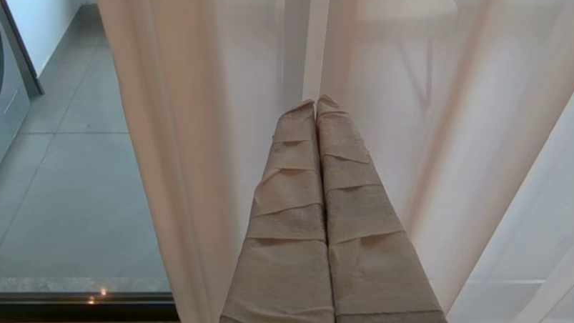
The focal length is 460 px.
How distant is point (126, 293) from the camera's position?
116.2cm

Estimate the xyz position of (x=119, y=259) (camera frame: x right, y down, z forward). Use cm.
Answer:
(-45.7, 27.0, 126.7)

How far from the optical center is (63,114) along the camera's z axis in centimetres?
160.0

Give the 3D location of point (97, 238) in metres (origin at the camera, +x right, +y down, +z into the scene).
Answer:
(-0.536, 0.219, 1.307)

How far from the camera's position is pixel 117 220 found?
1.340 metres

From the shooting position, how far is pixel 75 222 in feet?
4.382

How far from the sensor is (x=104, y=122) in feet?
5.178

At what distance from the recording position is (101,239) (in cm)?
130.4

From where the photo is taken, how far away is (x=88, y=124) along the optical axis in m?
1.572

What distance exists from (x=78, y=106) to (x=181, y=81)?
138.1cm

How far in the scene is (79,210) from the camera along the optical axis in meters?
1.360

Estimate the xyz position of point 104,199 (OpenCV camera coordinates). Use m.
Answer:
(-0.549, 0.115, 1.386)

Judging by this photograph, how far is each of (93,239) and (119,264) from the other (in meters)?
0.119

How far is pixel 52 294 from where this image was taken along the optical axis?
45.81 inches
